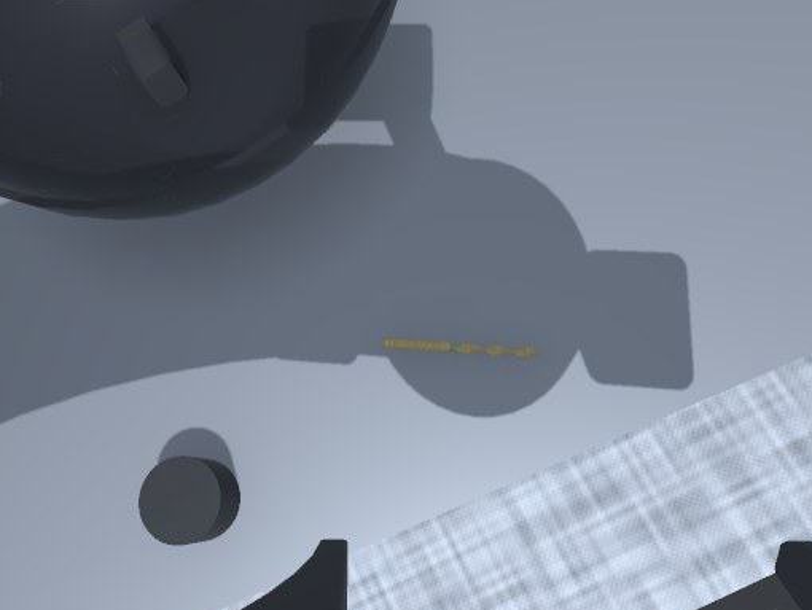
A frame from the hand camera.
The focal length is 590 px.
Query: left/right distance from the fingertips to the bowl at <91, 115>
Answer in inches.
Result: 5.8 to the left
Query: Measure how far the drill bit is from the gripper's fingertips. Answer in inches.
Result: 4.7
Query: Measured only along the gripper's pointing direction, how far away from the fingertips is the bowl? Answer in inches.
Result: 7.5
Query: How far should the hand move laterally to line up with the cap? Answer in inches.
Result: 3.6 to the left
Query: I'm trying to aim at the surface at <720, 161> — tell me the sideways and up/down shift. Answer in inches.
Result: 3.7 to the right, 2.6 up
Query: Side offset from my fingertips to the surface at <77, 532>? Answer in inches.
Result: 5.6 to the left
